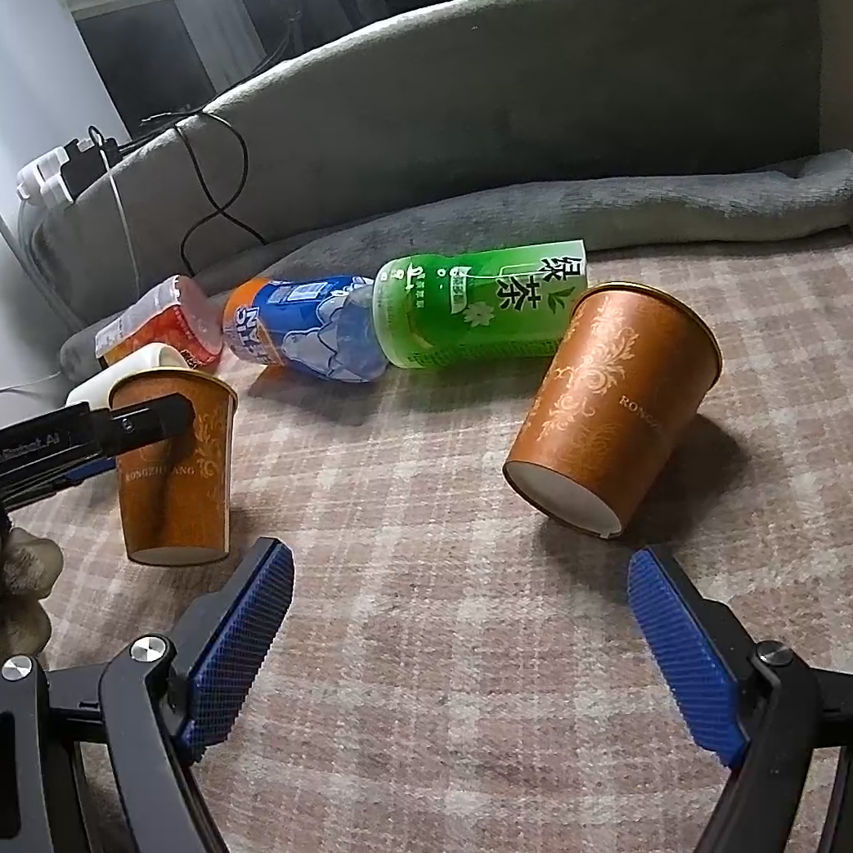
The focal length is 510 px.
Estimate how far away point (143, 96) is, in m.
0.709
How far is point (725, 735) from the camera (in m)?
0.061
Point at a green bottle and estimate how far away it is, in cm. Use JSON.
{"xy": [505, 302], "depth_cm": 24.3}
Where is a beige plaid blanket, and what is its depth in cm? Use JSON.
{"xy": [460, 759], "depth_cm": 14.5}
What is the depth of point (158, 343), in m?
0.328
